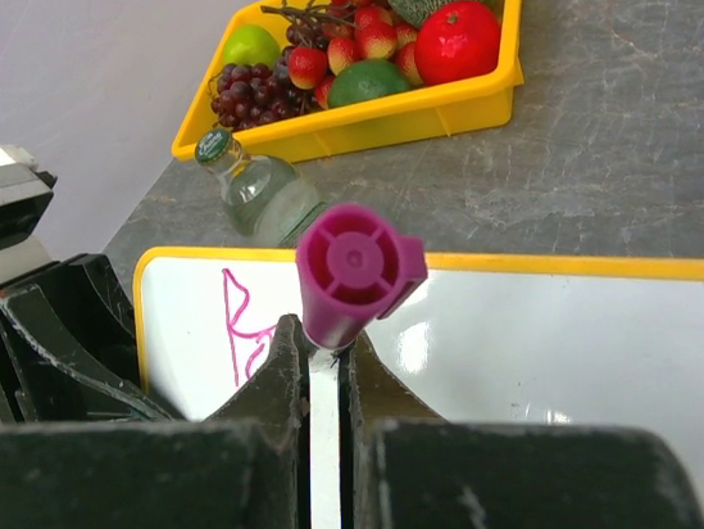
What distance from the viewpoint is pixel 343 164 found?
0.501 m

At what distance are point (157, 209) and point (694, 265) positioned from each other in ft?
1.957

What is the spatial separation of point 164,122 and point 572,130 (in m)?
0.560

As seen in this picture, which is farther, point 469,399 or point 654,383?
point 469,399

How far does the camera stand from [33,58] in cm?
57.9

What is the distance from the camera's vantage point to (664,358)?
14.3 centimetres

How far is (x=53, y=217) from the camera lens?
651 millimetres

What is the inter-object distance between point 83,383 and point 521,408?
8.28 inches

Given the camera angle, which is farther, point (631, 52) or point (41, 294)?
point (631, 52)

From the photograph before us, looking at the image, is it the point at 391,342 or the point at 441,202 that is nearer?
the point at 391,342

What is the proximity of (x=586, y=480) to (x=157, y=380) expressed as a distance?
27.6cm

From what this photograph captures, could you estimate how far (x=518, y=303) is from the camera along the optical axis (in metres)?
0.164

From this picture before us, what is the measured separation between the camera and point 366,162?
1.602ft

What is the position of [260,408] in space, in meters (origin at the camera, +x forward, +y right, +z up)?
(0.084, -0.015, -0.024)

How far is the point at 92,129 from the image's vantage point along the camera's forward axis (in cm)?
65.3

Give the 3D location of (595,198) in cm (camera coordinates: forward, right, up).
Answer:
(36.1, 17.3, 4.7)

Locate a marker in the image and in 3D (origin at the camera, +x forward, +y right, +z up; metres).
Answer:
(355,268), at (0.063, 0.000, -0.001)

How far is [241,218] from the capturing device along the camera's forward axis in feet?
1.147
